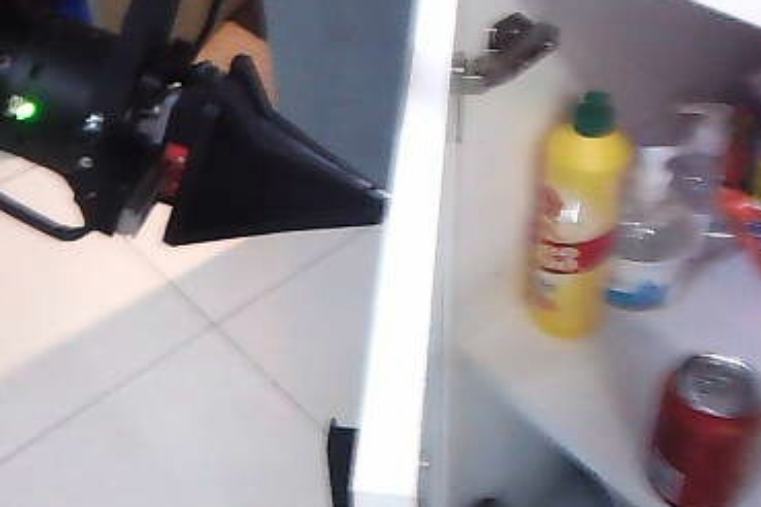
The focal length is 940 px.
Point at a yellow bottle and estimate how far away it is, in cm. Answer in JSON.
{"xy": [586, 153], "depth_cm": 67.9}
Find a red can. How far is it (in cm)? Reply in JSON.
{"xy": [710, 411], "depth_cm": 61.0}
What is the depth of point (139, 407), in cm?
139.8
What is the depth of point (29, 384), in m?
1.444
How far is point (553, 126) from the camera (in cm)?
71.6
